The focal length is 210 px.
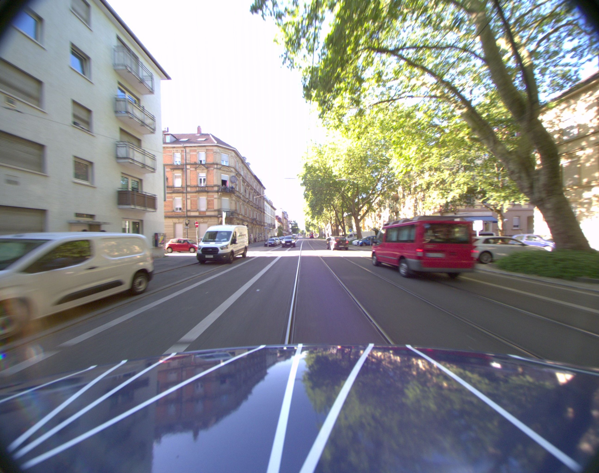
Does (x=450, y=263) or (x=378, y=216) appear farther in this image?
(x=378, y=216)

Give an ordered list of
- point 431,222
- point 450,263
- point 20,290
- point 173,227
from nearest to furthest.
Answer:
point 20,290
point 450,263
point 431,222
point 173,227

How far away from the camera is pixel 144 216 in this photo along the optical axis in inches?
569

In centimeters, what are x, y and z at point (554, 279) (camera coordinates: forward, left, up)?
(718, -866, -139)

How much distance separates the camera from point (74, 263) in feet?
15.6

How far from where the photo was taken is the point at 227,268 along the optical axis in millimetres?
11808

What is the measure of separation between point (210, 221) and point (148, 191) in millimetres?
16570

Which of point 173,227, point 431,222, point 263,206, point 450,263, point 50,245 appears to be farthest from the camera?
point 263,206

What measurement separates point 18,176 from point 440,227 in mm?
15097

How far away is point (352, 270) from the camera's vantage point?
9.78m

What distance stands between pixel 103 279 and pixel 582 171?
28772 mm

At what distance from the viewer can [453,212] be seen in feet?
103

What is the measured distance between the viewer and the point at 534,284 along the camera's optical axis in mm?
7368

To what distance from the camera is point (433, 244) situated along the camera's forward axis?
595 cm

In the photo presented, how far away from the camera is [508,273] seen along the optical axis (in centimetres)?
873

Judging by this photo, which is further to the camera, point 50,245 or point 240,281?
point 240,281

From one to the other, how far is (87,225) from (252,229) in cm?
3462

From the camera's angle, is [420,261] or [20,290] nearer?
[20,290]

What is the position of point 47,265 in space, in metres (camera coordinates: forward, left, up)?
(3.96, 4.76, -0.50)

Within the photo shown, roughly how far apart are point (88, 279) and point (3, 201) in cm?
725

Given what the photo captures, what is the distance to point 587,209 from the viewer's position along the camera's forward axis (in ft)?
51.4

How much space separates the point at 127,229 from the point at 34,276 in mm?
11431

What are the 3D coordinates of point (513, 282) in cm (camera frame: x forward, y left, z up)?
(760, -768, -157)
